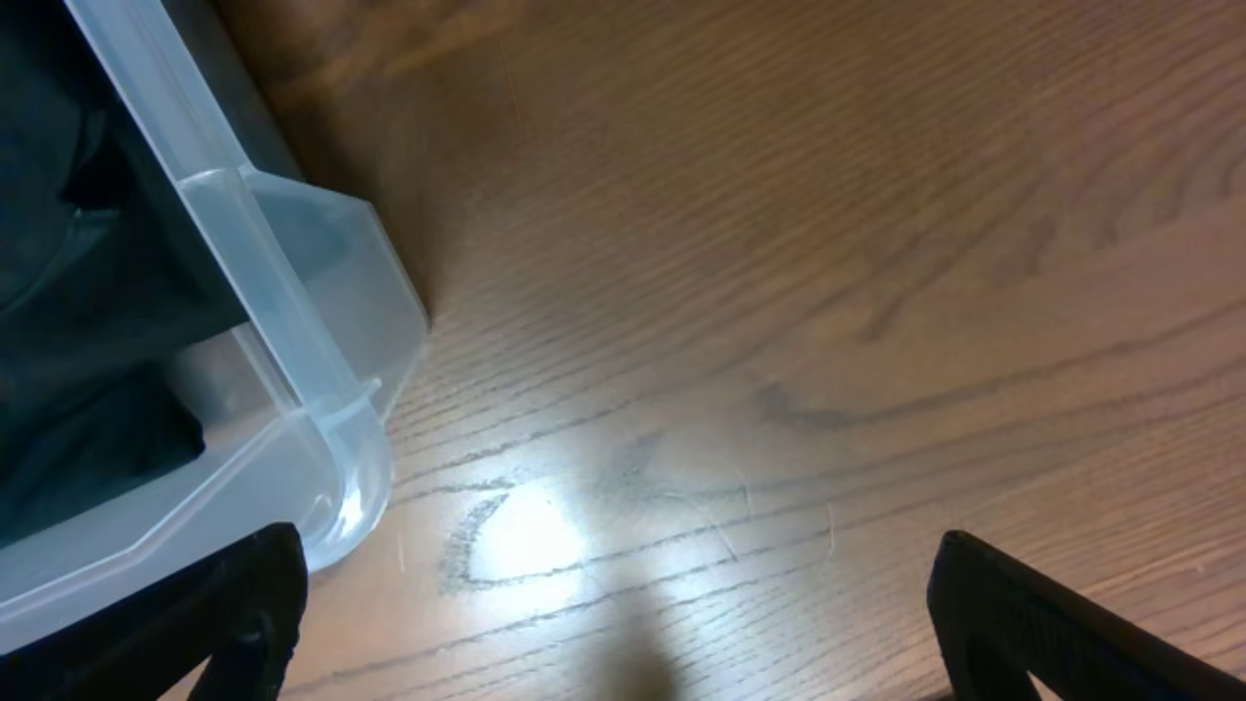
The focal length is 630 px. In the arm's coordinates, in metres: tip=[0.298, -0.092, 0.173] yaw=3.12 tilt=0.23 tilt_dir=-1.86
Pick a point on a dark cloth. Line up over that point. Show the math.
Dark cloth: pixel (113, 289)
Where the gripper would land: (593, 342)
Gap right in the picture ≈ -0.152 m
Gap up in the picture ≈ 0.032 m
Picture right, in the arm's axes = (cos(yaw), sin(yaw)) = (cos(3.12), sin(3.12)) = (-1.000, 0.022)
Picture up, in the arm's axes = (-sin(yaw), cos(yaw)) = (-0.022, -1.000)
Move = gap right × picture right + gap up × picture up = -0.152 × (-1.000, 0.022) + 0.032 × (-0.022, -1.000) = (0.151, -0.035) m
New position = tip + move = (0.298, -0.092) + (0.151, -0.035) = (0.449, -0.127) m
Length of the move = √(0.151² + (-0.035)²) = 0.155 m
Lined up already (within 0.02 m)? 0.155 ≥ 0.02, so no
